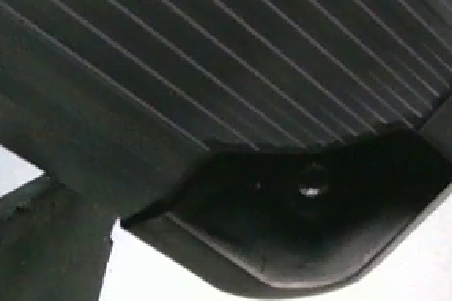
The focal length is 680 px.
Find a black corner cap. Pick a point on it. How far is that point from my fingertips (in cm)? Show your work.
Where the fingertips would meet: pixel (319, 158), depth ≈ 14.9 cm
Black corner cap: pixel (281, 221), depth ≈ 11.8 cm
Ahead = object depth - fingertip depth = 11.8 - 14.9 = -3.1 cm
Right of the fingertips ≈ -0.6 cm
Down from the fingertips ≈ 0.7 cm
Straight-line distance = sqrt(ahead^2 + right^2 + down^2) = sqrt((-3.1)^2 + (-0.6)^2 + 0.7^2) = 3.2 cm
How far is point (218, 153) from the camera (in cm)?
11.2
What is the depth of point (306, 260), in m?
0.122
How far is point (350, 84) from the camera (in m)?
0.115
